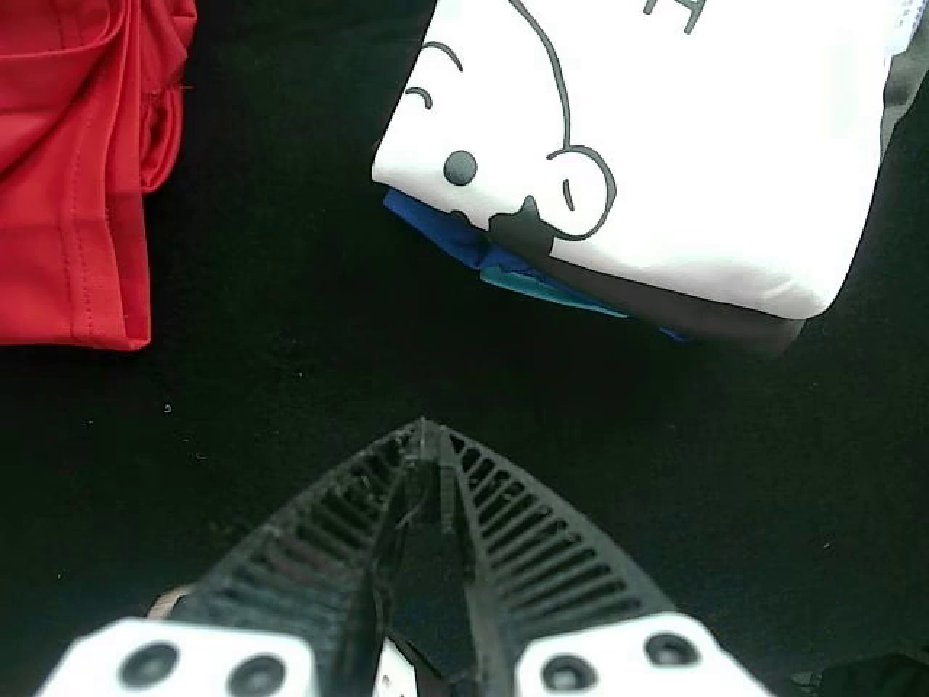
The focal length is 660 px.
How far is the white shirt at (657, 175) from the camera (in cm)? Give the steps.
Physical span ≈ 15.5 cm
Edges: (372, 175), (877, 175)
Apparent span = 877 - 372 = 505 px
Depth = focal length × physical span / apparent span = 660 × 15.5 / 505 = 20.3 cm
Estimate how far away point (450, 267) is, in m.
0.27
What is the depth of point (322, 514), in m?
0.10
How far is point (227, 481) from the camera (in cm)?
26.8
